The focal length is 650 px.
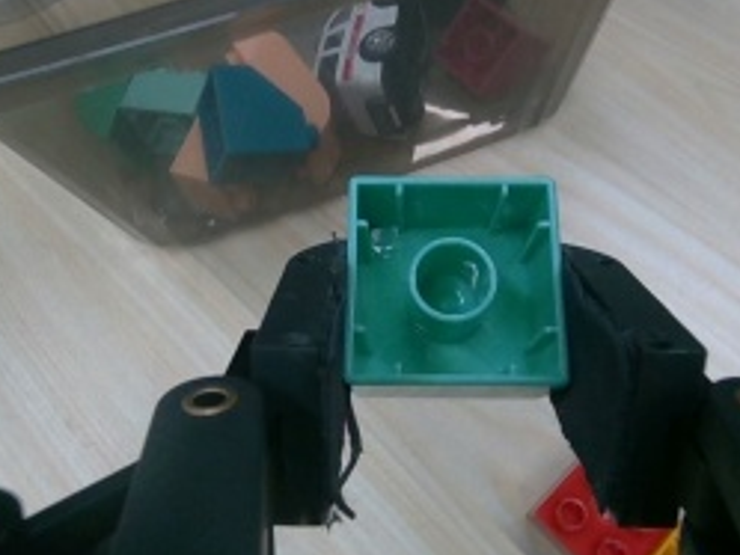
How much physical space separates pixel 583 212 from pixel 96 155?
0.18m

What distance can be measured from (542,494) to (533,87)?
0.15 m

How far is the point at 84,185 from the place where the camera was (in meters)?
0.20

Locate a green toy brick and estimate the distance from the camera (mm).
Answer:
[453,286], 101 mm

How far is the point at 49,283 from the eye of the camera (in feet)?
0.88

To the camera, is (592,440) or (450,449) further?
(450,449)

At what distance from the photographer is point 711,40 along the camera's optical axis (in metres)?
0.29

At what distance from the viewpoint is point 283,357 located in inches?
2.91

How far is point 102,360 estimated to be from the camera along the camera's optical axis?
25.3 cm

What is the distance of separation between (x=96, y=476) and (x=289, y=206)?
0.12m

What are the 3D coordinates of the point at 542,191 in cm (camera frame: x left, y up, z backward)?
(-2.6, 1.3, -9.6)

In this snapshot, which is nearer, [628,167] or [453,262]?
[453,262]

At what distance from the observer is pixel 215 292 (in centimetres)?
25.9

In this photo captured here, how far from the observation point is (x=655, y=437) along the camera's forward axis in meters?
0.07

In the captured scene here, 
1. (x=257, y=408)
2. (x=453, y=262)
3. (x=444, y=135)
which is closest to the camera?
(x=257, y=408)

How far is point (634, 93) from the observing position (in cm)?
27.8

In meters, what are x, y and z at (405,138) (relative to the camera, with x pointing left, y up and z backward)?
(-0.014, 0.053, -0.240)

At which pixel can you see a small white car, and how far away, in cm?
[367, 43], 17.9 cm
